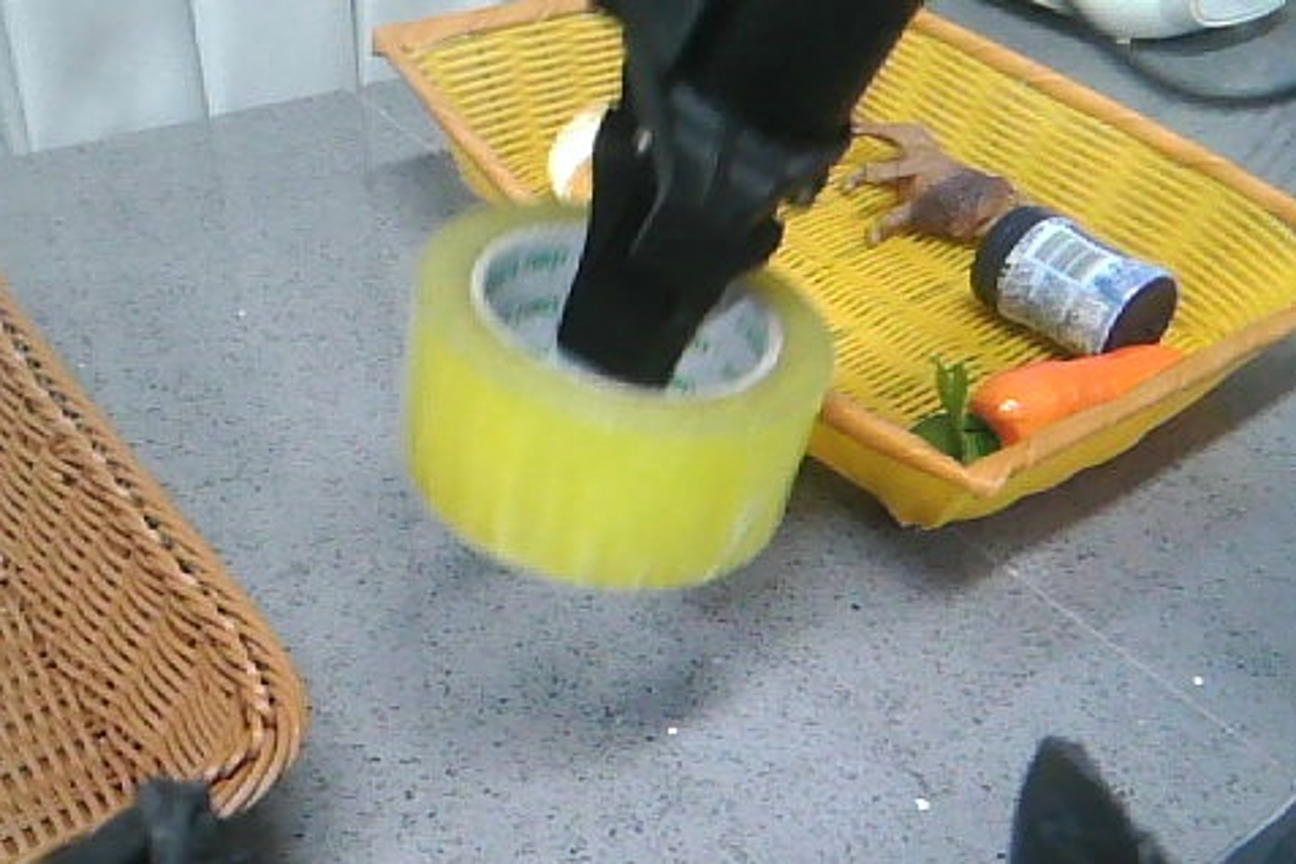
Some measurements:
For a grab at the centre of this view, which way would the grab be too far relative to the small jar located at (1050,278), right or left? left
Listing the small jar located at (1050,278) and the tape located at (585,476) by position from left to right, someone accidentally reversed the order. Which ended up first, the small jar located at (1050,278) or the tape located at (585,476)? the small jar
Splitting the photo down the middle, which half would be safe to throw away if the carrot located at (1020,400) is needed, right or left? left
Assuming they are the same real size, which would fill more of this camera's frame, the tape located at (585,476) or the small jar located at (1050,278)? the tape
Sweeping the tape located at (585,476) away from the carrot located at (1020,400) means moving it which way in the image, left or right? left
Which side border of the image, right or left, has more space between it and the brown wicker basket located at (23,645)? right
